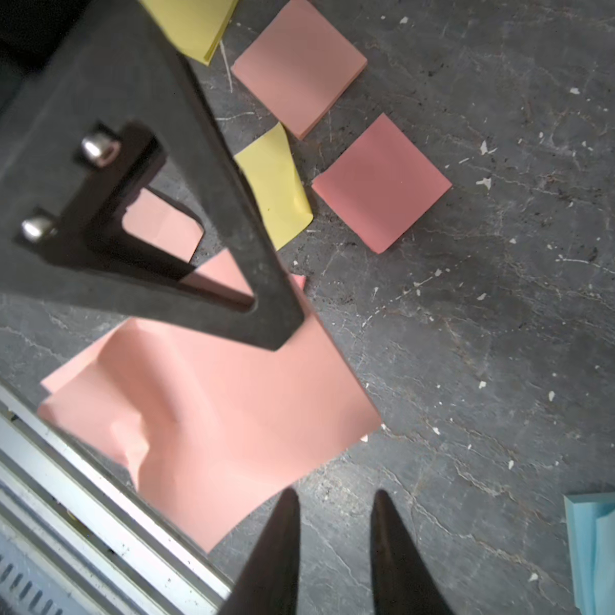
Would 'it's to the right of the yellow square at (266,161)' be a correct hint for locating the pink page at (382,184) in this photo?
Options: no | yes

yes

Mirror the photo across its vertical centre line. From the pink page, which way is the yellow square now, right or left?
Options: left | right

right

